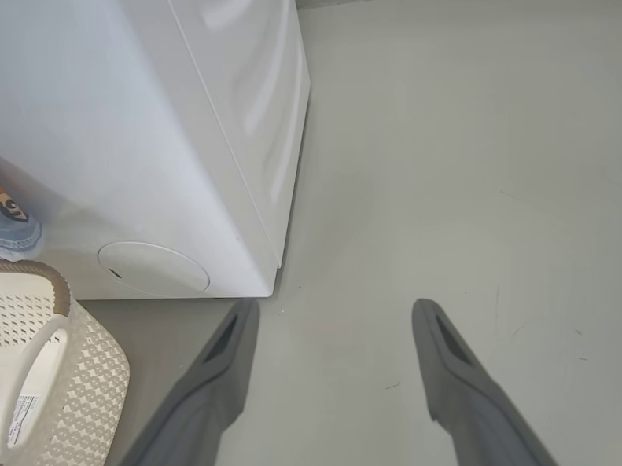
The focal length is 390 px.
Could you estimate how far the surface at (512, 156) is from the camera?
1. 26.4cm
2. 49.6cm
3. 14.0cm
2. 49.6cm
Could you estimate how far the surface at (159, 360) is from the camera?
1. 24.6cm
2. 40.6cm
2. 40.6cm
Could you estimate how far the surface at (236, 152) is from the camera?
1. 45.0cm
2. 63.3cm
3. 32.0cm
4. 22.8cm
3. 32.0cm
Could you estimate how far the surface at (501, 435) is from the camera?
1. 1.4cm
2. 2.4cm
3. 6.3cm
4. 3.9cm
3. 6.3cm
